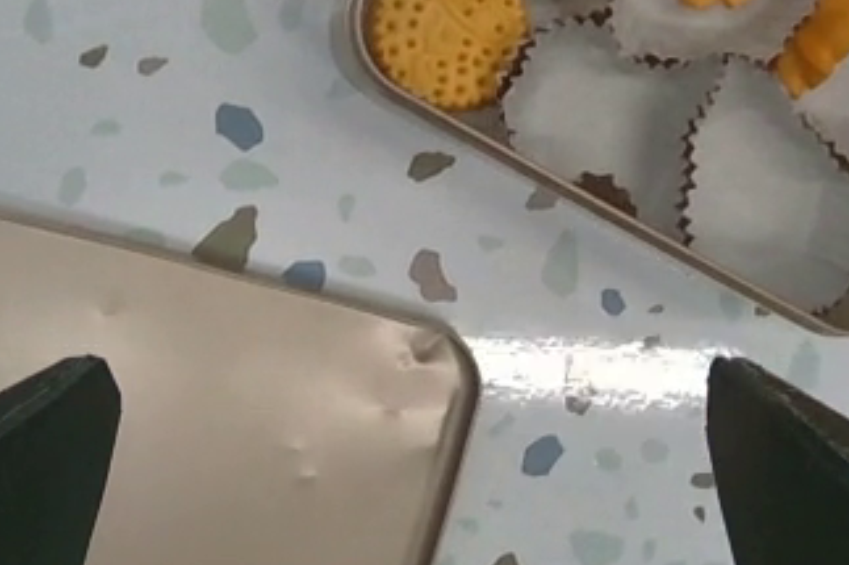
If the two objects switched spots, which would shift left in the camera's view, the orange cookie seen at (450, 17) or the paper cup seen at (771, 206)?

the paper cup

From the viewpoint of someone standing in front of the camera but facing toward the lens, on which side, right or left, does the paper cup sit relative to the orange cookie?

left

Scanning the photo bottom row first and moving up, which gets encountered later, the orange cookie or the paper cup?

the orange cookie

